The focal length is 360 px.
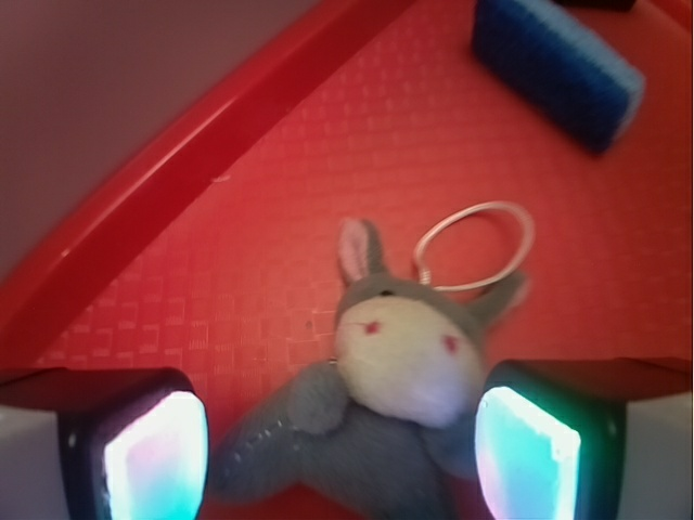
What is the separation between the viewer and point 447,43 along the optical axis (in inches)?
6.25

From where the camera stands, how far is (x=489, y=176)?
14.0 cm

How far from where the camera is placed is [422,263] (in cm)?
13.1

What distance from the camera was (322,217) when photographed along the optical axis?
139 mm

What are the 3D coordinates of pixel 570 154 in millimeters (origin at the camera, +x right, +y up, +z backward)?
(99, 46, -141)

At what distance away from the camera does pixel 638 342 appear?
0.390ft

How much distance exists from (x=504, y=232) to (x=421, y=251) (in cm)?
3.3

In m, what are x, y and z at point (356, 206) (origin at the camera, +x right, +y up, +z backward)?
(0.010, 0.023, -0.140)

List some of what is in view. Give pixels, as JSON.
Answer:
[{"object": "key ring", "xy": [477, 247]}]

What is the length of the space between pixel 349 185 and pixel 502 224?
6.1cm

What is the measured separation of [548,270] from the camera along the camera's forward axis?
5.07 inches

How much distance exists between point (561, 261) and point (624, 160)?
0.187ft

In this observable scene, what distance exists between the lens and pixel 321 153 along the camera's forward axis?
0.15 meters

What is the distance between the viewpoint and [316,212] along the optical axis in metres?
0.14

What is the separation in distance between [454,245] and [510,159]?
0.04 metres
